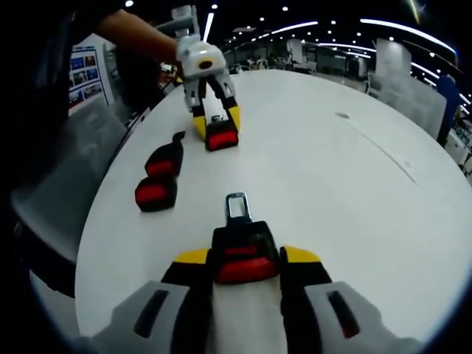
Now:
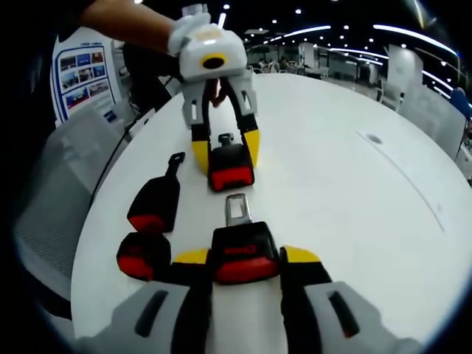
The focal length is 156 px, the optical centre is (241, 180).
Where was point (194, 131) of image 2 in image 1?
[194, 111]
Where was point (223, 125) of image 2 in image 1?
[214, 109]
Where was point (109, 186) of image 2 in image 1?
[119, 163]
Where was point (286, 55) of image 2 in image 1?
[274, 52]
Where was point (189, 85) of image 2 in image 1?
[189, 82]
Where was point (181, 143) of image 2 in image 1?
[181, 127]
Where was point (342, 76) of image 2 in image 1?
[331, 70]
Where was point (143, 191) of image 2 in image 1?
[156, 153]
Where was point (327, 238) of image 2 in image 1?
[293, 173]
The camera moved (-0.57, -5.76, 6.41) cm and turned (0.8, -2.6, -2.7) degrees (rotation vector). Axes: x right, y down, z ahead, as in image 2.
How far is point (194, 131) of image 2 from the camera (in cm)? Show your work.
Same point in image 1: (194, 111)
Lens distortion: too large to triangulate
Depth by eye ≈ 18.4 cm
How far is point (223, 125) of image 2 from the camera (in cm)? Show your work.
Same point in image 1: (214, 109)
Lens distortion: too large to triangulate
Depth by eye ≈ 33.6 cm
